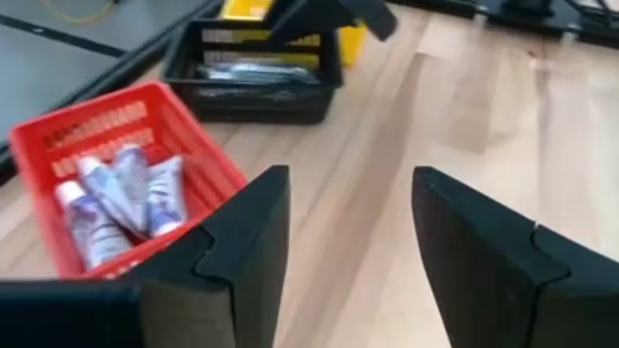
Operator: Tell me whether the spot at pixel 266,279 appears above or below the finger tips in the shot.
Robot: below
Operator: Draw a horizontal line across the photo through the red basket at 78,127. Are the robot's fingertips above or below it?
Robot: below
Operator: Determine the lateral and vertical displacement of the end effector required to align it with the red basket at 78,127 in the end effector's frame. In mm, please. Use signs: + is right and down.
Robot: -186, 79
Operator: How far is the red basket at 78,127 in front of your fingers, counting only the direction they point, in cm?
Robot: 23.4
